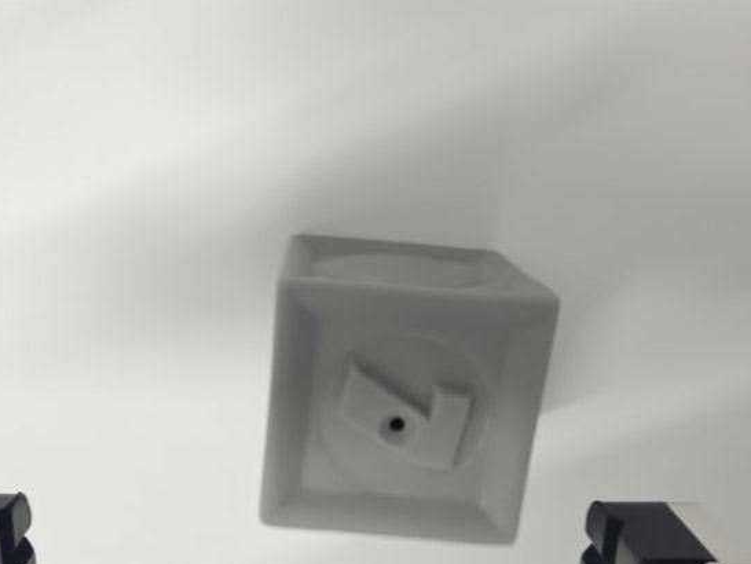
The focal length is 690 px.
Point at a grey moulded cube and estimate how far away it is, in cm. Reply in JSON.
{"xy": [413, 350], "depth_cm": 13.6}
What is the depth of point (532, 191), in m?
0.175
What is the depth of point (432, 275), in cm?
17.4
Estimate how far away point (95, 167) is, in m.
0.174
